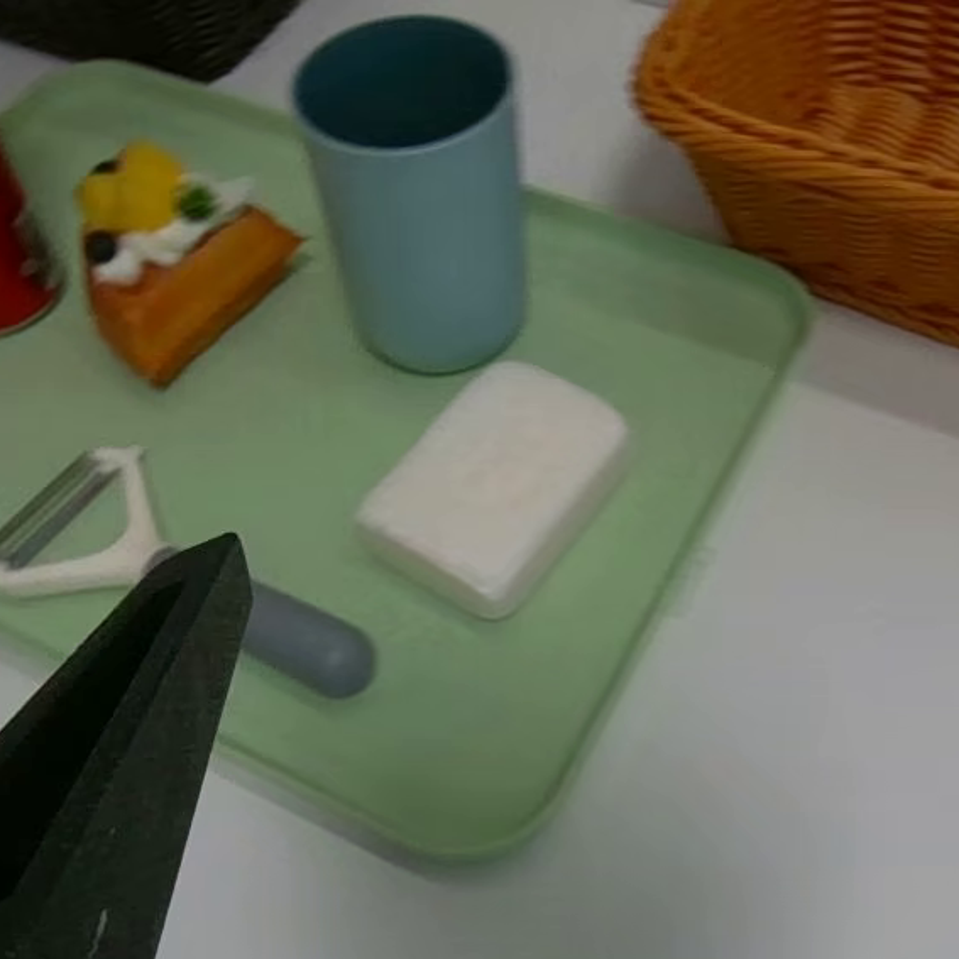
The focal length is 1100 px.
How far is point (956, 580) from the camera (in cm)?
36.4
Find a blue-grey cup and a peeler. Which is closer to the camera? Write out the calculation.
Blue-grey cup: at (405, 87), depth ≈ 37.6 cm
Peeler: at (308, 645), depth ≈ 33.3 cm
Comparison: 33.3 < 37.6
Closer: peeler
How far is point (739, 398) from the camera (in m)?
0.405
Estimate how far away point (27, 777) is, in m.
0.086
